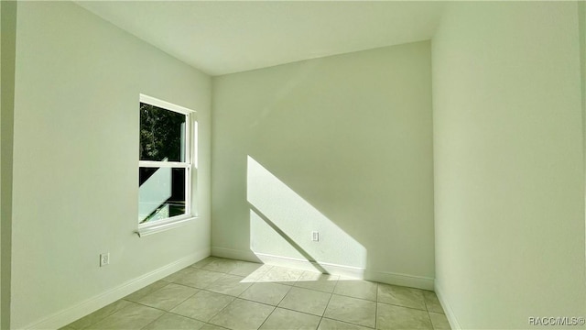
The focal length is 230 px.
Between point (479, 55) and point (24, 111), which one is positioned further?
point (24, 111)

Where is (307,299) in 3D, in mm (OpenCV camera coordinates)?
(141, 1329, 2299)

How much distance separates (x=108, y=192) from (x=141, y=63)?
1.40 meters

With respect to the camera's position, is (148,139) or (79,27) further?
(148,139)

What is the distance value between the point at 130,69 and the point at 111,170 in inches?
42.2

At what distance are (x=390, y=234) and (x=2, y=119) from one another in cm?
284

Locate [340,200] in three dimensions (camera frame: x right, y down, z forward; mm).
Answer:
(569, 425, 2799)

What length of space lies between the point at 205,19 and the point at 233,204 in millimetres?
2289

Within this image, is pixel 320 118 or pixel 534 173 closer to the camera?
pixel 534 173

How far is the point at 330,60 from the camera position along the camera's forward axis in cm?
288

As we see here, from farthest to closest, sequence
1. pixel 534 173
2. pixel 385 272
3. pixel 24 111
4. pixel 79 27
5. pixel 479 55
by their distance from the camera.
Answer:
pixel 385 272
pixel 79 27
pixel 24 111
pixel 479 55
pixel 534 173

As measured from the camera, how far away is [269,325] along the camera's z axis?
6.25 feet

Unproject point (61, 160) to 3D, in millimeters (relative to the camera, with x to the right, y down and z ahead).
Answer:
(-1873, -33, 1879)

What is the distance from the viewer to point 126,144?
94.4 inches

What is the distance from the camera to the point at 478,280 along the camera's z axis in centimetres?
136

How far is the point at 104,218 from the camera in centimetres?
219

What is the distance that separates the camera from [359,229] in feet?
8.89

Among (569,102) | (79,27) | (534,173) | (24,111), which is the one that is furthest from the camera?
(79,27)

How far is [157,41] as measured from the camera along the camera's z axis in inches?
101

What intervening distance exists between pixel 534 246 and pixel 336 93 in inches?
91.4

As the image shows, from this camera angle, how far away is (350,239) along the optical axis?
9.00 ft

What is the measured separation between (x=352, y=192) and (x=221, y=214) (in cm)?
196

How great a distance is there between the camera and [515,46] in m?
1.01
